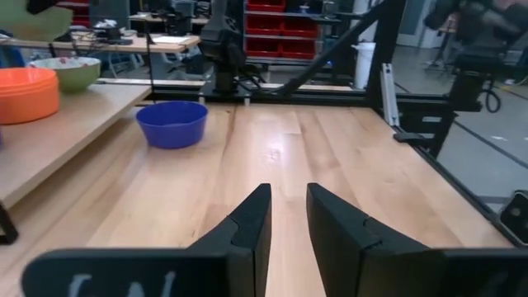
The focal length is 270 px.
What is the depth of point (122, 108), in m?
0.47
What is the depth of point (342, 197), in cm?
35.2
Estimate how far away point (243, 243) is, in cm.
6.1
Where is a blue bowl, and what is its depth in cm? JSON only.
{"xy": [158, 115], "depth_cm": 49.5}
